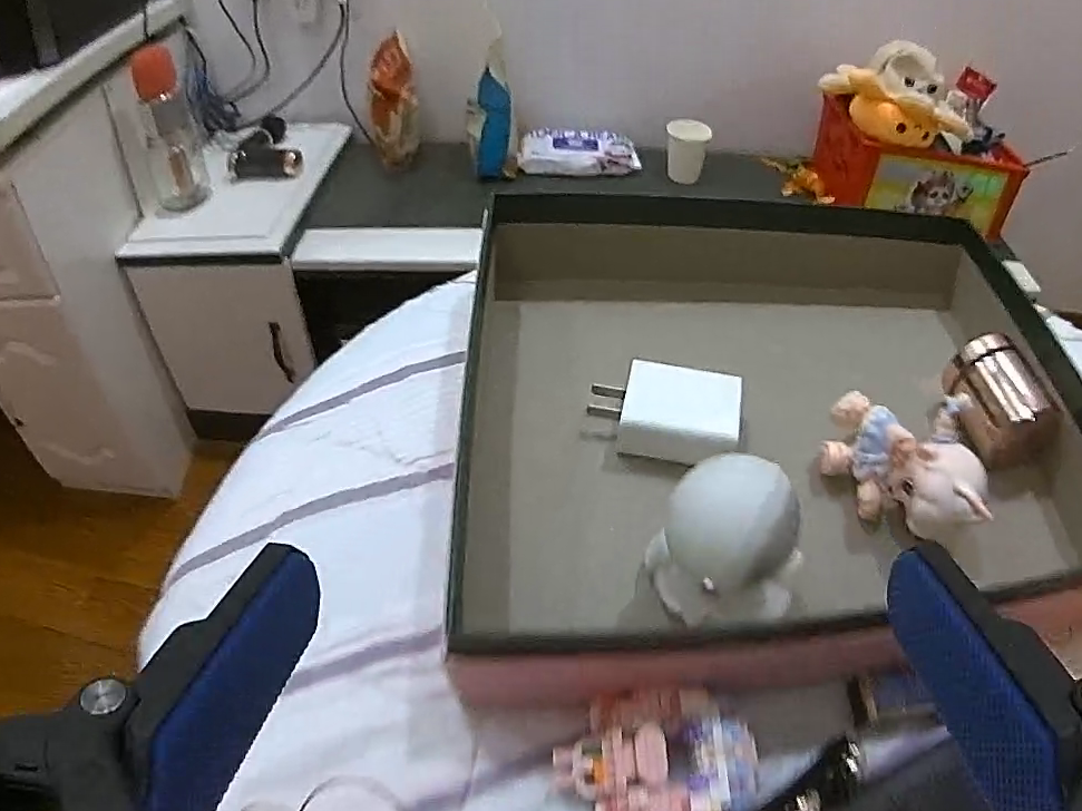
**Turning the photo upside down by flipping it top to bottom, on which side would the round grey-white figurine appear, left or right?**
Right

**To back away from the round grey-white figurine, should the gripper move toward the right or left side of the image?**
Left

